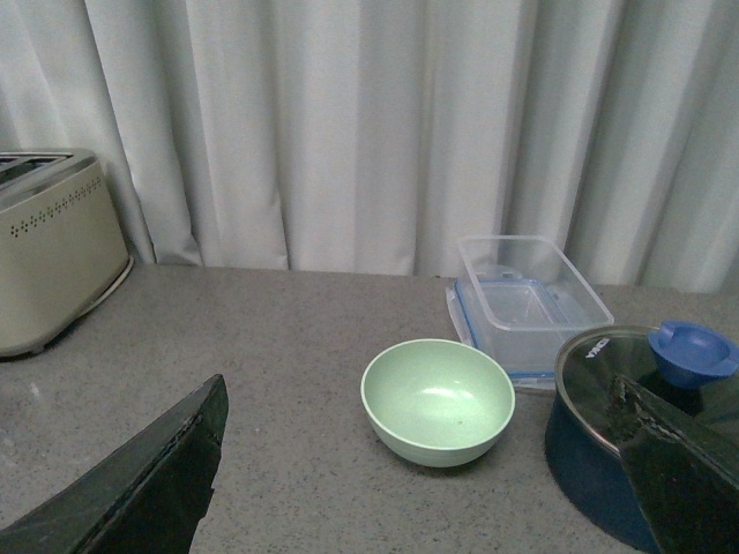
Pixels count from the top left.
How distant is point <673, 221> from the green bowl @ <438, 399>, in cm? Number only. 45.7
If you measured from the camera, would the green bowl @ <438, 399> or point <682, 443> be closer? point <682, 443>
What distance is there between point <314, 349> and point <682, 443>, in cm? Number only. 47.4
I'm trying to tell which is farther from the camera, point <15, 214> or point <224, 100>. point <224, 100>
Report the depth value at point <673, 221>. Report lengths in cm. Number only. 64.3
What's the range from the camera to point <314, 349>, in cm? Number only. 53.5
